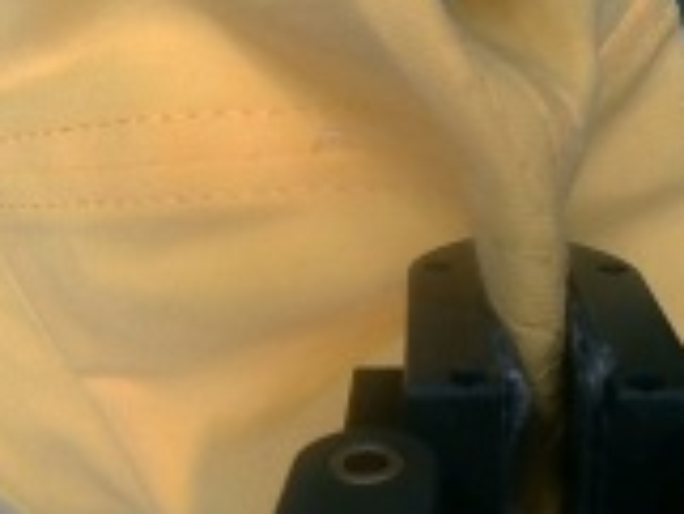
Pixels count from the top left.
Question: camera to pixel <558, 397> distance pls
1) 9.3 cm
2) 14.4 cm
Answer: 1

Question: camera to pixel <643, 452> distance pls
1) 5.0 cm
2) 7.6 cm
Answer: 2

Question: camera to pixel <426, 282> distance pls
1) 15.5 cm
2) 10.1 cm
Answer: 2

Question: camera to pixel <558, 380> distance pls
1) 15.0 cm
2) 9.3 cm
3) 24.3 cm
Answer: 2

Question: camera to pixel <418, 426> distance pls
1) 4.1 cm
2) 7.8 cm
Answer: 2

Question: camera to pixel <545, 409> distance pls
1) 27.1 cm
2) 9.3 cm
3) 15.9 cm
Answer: 2

